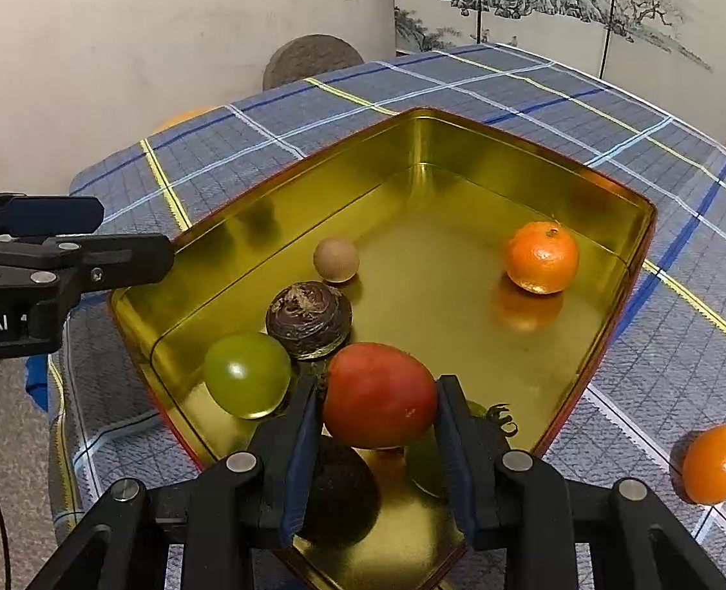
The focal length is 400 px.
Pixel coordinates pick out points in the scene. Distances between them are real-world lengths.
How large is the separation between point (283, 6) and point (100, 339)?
5.191 feet

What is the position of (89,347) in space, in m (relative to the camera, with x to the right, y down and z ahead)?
(-0.161, 0.032, 0.192)

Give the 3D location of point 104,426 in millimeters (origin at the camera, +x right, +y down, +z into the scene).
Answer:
(-128, 66, 158)

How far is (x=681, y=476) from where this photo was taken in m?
0.123

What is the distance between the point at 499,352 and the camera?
7.08 inches

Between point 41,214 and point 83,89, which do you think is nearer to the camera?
point 41,214

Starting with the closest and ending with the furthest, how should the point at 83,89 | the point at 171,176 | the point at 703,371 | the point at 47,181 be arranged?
the point at 703,371
the point at 171,176
the point at 83,89
the point at 47,181

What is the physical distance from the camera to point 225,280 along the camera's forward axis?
214 mm

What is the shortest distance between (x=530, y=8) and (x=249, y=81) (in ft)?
3.594

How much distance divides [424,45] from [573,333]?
162.5cm

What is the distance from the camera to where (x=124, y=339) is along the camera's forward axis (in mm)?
140

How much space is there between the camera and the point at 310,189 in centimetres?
22.6

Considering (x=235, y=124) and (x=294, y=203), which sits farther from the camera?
(x=235, y=124)

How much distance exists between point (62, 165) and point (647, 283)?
175.1 centimetres

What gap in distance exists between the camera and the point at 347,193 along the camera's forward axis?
251 mm

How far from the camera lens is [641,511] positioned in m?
0.054

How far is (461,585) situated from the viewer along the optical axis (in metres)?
0.114

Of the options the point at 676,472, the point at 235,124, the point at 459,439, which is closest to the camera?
the point at 459,439

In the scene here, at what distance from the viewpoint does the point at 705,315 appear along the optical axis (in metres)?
0.176

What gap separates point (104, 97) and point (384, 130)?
1.458 metres

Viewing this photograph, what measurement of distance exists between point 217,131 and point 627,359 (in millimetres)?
410

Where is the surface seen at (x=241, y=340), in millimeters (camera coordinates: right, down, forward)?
(-49, 18, 154)

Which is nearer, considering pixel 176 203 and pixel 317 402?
pixel 317 402
